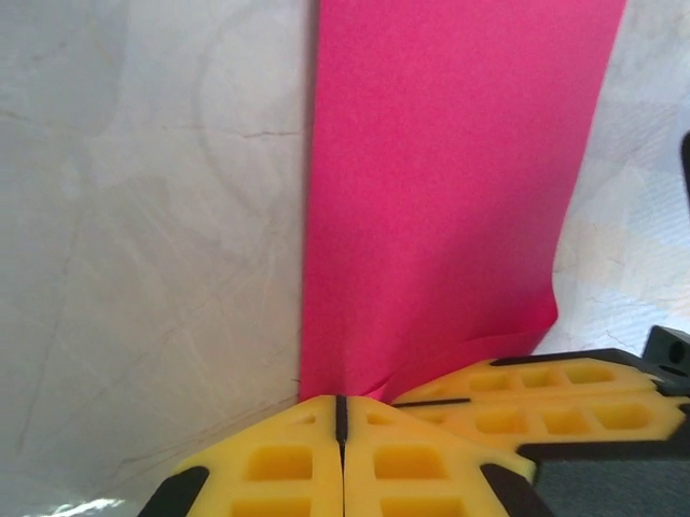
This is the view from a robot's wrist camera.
depth excess of pixel (617, 72) over pixel (260, 88): 58 mm
pixel (427, 49) range from camera: 75 mm
pixel (240, 339) distance from viewpoint: 75 mm
pixel (437, 139) range from camera: 85 mm
depth at pixel (350, 65): 67 mm
3D dist pixel (260, 88) to pixel (350, 65): 16 mm
pixel (230, 110) range from camera: 60 mm
pixel (230, 110) → pixel (437, 139) length: 43 mm
